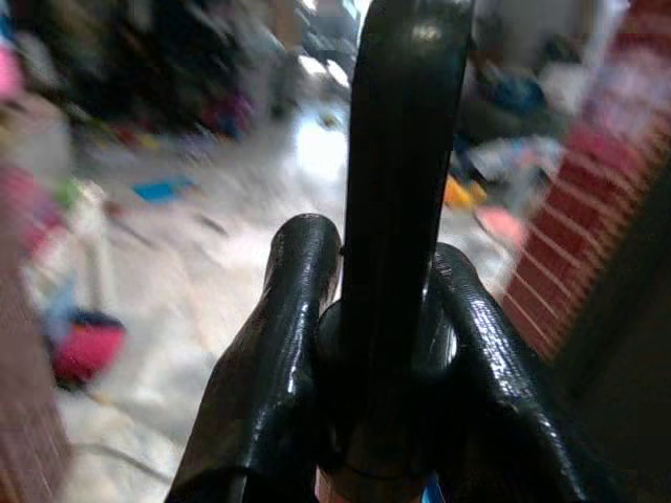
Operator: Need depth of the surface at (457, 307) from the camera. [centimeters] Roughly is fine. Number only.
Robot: 7
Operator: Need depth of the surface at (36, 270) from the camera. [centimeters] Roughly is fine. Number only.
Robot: 81
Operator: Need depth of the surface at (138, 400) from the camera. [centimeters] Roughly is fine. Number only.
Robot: 102
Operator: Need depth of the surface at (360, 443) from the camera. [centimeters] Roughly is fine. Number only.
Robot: 7
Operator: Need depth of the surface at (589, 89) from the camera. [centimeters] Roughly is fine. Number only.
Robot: 72
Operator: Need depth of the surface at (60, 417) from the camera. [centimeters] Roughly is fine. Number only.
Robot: 83
